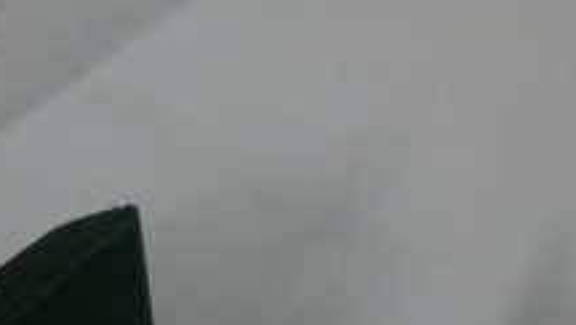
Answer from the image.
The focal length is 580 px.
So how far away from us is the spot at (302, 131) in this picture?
16.7 centimetres
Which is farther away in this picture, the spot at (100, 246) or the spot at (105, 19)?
the spot at (105, 19)
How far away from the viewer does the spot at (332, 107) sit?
17.3 centimetres
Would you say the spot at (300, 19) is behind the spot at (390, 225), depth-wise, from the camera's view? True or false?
true
